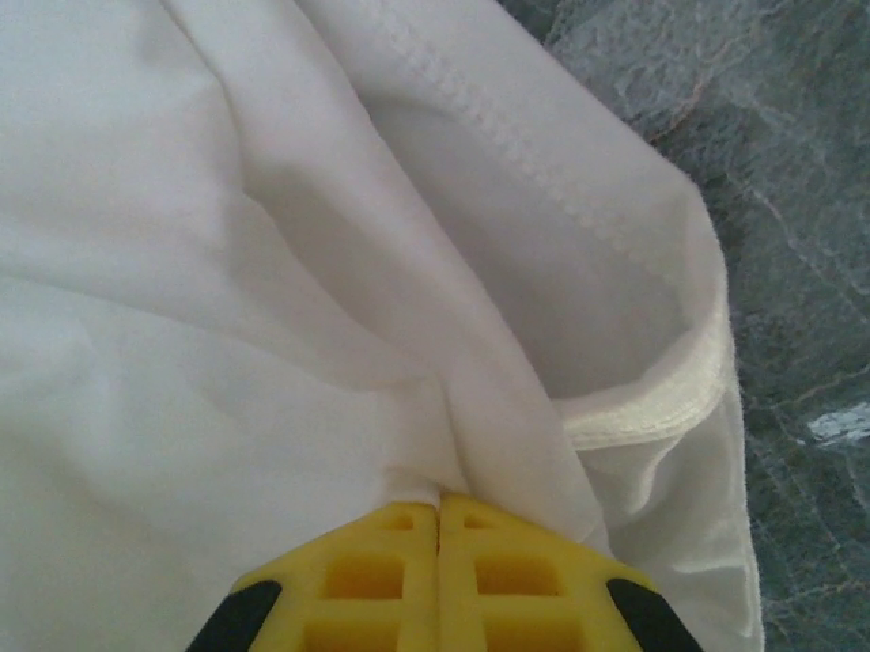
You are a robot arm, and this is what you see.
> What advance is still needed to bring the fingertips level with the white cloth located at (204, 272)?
Still 2.3cm.
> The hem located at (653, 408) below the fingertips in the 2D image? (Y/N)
N.
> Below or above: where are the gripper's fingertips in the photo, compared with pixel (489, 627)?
The gripper's fingertips appear above pixel (489, 627) in the photo.
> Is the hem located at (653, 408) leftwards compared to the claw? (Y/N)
N
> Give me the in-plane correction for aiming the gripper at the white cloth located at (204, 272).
Translate 4.4cm to the left and 3.8cm up.
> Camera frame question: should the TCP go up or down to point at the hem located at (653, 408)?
Direction: up.
